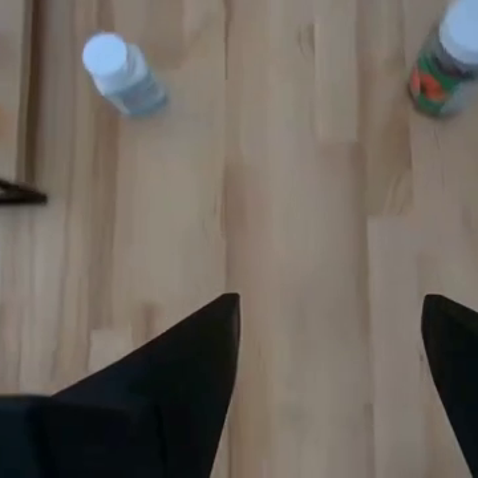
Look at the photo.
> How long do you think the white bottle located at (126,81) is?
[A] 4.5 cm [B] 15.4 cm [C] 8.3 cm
[C]
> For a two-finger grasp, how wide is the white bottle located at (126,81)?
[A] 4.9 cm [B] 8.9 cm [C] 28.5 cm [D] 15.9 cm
[A]
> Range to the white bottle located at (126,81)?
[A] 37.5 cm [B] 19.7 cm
[A]
